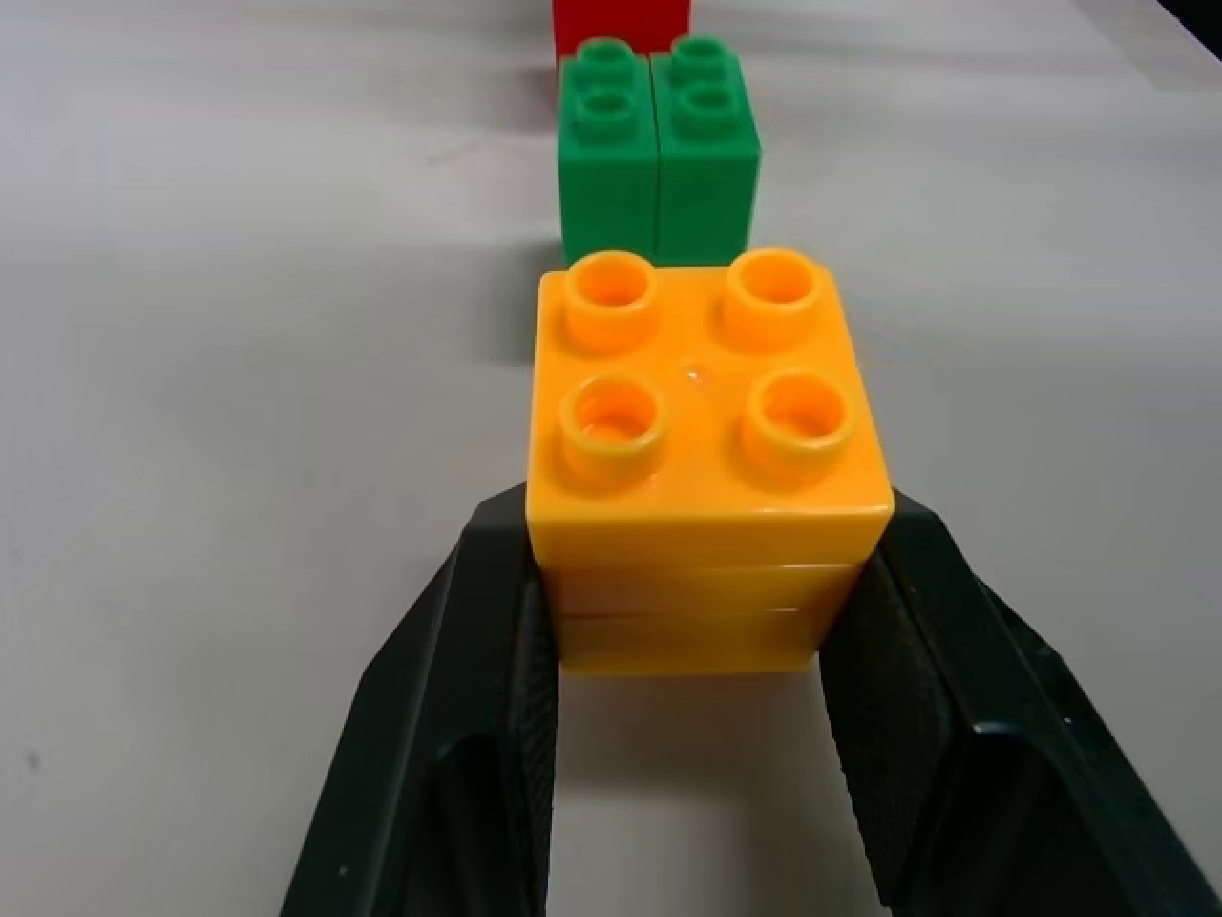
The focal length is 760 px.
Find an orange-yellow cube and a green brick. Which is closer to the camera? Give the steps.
Orange-yellow cube: at (701, 425), depth ≈ 7.2 cm
Green brick: at (707, 125), depth ≈ 12.2 cm
Depths: 7.2 < 12.2
Closer to the camera: orange-yellow cube
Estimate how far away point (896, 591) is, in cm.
7.0
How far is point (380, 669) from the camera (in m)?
0.066
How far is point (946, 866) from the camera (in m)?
0.064
